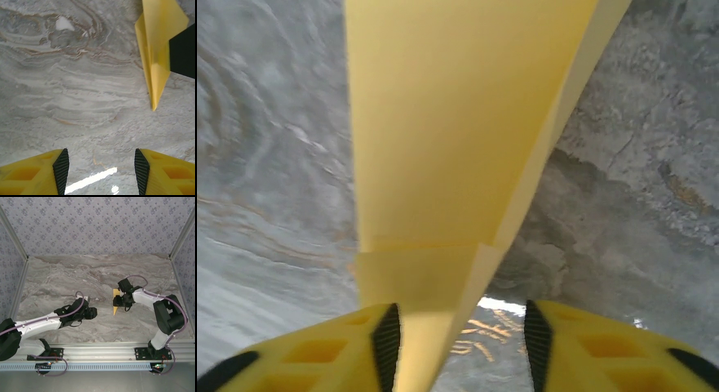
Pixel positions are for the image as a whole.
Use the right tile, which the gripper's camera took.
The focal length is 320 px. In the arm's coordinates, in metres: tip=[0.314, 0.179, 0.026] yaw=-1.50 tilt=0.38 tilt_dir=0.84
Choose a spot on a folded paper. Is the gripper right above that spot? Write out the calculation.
Folded paper: pixel (449, 139)
Spot straight below the gripper: (469, 303)
Offset right in the picture ≈ -0.005 m
Offset up in the picture ≈ 0.052 m
Picture right, in the arm's axes = (cos(yaw), sin(yaw)) = (cos(-1.50), sin(-1.50)) = (0.071, -0.997)
Picture up, in the arm's axes = (-sin(yaw), cos(yaw)) = (0.997, 0.071)
Move = offset right × picture right + offset up × picture up = -0.005 × (0.071, -0.997) + 0.052 × (0.997, 0.071) = (0.051, 0.009) m
Goal = tip + move = (0.314, 0.179) + (0.051, 0.009) = (0.365, 0.188) m
Distance to move = √(0.051² + 0.009²) = 0.052 m
Lined up (within 0.02 m)? 0.052 ≥ 0.02, so no
